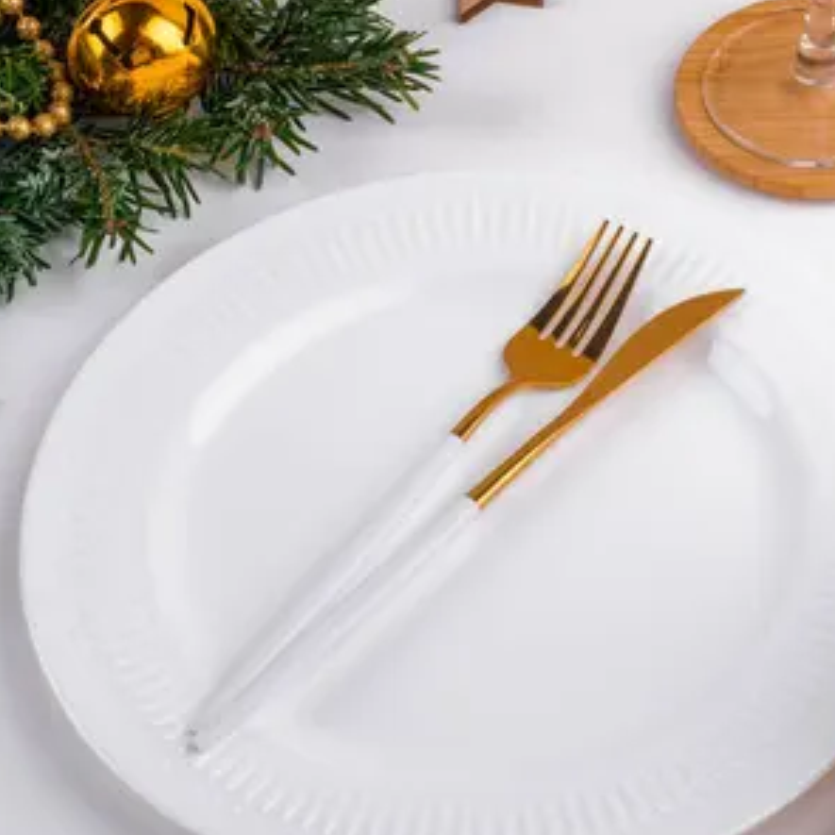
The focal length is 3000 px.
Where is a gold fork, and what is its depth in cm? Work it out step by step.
Position in the image: (411, 502)
Edges: (191, 740), (643, 242)
Span in the image = √((643 − 191)² + (740 − 242)²) = 673 px
Real span ≈ 21.1 cm
Distance = focal length × real span ÷ span in the image = 3000 × 21.1 ÷ 673 = 94.1 cm
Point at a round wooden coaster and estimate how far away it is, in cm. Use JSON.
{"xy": [816, 176], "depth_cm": 98.6}
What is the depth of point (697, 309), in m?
0.932
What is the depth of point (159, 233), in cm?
100.4
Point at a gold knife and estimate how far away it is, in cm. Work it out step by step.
Position in the image: (445, 527)
Edges: (191, 748), (740, 290)
Span in the image = √((740 − 191)² + (748 − 290)²) = 715 px
Real span ≈ 21.1 cm
Distance = focal length × real span ÷ span in the image = 3000 × 21.1 ÷ 715 = 88.5 cm
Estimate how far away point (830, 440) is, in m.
0.904
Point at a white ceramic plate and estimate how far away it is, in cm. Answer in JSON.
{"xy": [567, 584], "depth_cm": 89.1}
